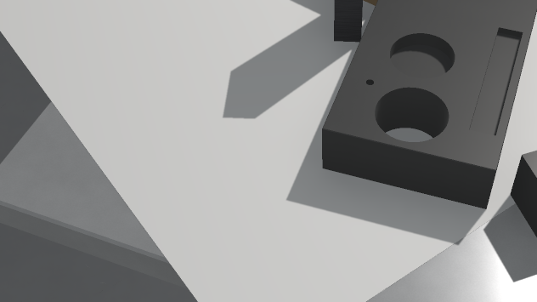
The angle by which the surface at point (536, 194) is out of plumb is 0 deg.
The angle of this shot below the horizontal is 50 deg.
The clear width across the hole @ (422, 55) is 0.05m.
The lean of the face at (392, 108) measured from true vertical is 0 deg.
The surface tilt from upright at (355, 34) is 0 deg.
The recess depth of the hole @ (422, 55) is 0.01m.
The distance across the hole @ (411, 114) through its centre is 0.05m.
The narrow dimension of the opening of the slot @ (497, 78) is 0.02m.
